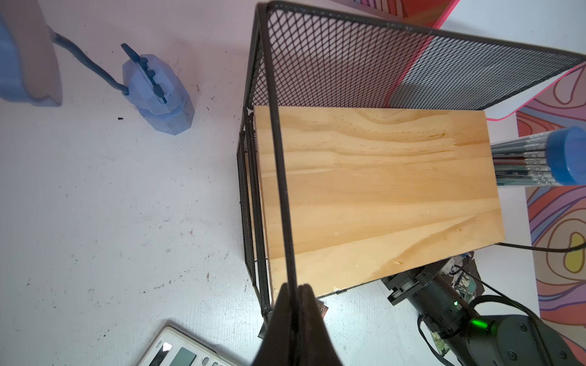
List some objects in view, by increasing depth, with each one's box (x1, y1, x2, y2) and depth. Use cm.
1. wooden board: [254, 106, 504, 299], 18.6 cm
2. white calculator: [138, 326, 240, 366], 26.0 cm

